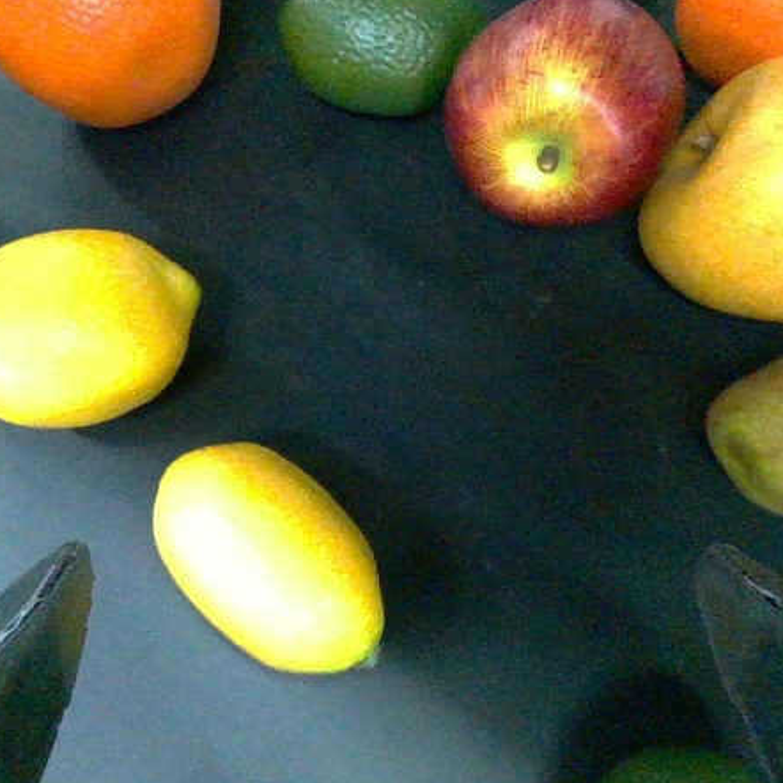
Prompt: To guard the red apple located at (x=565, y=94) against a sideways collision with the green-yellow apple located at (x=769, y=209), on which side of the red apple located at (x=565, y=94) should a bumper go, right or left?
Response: right

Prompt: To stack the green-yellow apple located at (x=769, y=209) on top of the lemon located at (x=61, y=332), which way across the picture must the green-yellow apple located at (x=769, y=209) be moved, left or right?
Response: left

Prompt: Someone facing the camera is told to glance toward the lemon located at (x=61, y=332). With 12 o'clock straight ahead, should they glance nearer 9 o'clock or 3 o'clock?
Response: 3 o'clock

